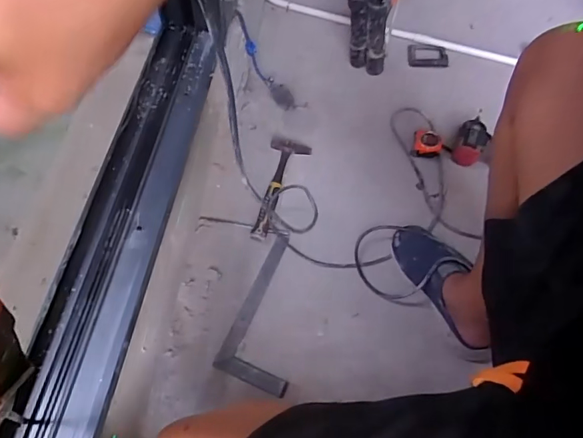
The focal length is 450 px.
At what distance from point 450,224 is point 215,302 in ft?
1.689

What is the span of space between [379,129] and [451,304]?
1.478 ft

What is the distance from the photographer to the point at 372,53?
3.476ft

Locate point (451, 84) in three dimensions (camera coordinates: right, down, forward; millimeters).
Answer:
(390, -327, 1087)

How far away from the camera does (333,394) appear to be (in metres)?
0.789

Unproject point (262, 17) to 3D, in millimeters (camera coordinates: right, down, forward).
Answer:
(-77, -533, 1184)

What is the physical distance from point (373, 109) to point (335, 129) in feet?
0.362

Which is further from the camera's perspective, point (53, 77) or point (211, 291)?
point (211, 291)

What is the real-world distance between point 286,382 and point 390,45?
839 mm

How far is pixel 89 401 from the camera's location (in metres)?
0.535

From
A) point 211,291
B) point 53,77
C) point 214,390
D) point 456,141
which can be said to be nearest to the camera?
point 53,77

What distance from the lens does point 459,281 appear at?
0.777m

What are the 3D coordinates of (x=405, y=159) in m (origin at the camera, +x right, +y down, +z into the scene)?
(0.259, -0.135, 1.014)

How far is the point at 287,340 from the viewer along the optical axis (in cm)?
83.2

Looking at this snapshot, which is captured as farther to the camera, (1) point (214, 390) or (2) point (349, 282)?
(2) point (349, 282)

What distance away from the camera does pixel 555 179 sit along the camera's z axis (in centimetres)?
50.0

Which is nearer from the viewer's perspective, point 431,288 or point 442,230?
point 431,288

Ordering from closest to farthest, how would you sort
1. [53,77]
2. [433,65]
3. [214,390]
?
[53,77]
[214,390]
[433,65]

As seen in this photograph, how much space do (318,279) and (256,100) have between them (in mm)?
450

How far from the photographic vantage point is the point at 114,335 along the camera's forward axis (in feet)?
1.875

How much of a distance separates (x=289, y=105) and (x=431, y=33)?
44.4cm

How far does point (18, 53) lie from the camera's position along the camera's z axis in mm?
154

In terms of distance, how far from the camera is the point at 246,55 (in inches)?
39.47
